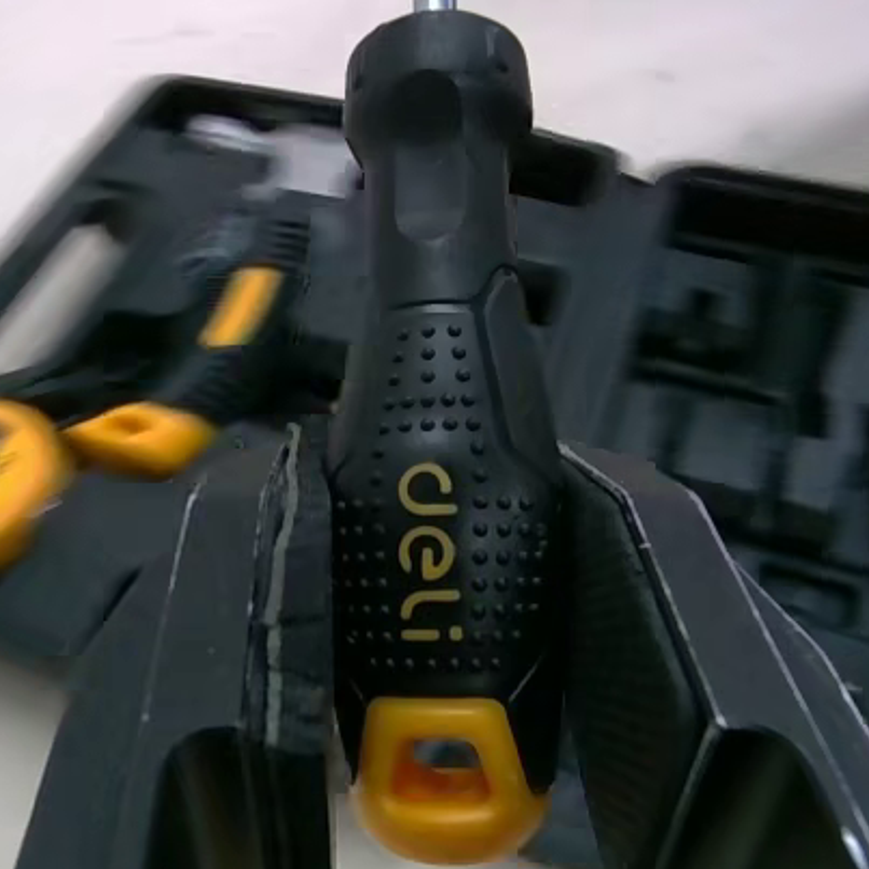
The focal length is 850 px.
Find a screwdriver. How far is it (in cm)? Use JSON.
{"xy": [445, 462], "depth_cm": 7.7}
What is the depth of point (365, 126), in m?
0.089
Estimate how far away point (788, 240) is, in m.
0.244
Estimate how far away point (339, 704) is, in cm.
7.9
